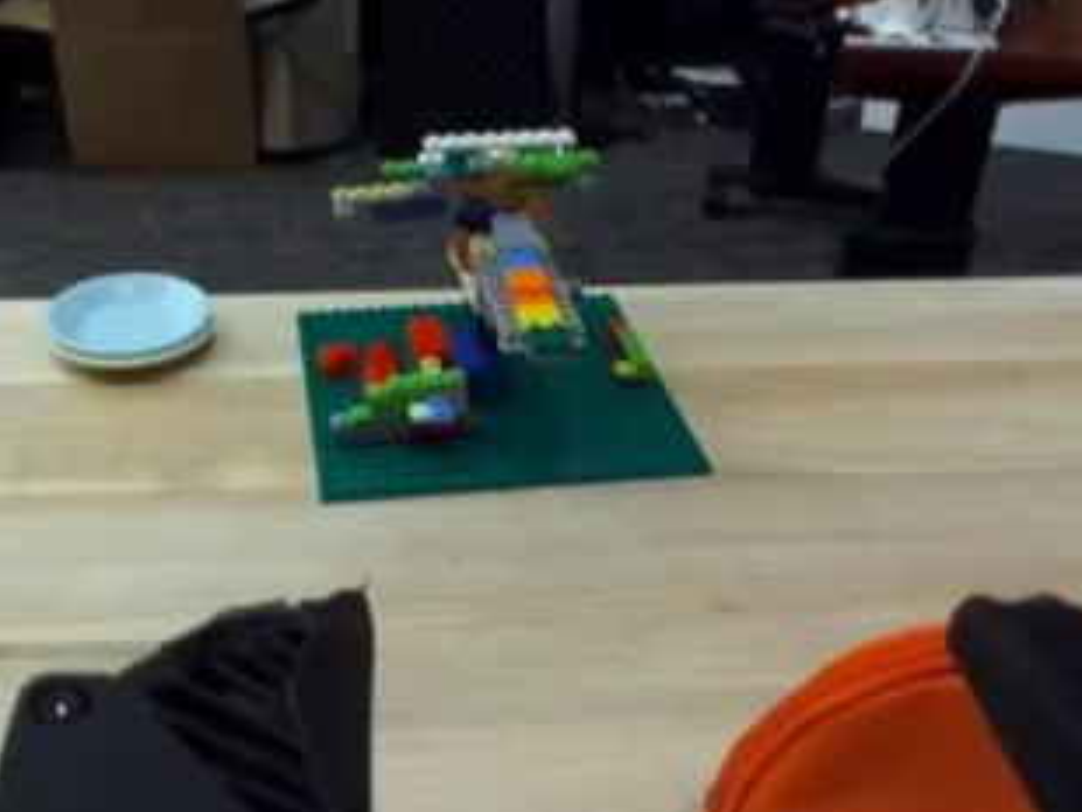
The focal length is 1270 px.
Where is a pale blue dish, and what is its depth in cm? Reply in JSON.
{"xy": [124, 316], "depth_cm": 62.0}
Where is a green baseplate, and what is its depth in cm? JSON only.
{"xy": [576, 428], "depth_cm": 54.5}
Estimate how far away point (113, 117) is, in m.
3.09
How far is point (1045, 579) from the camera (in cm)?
46.5
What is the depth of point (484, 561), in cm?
47.7
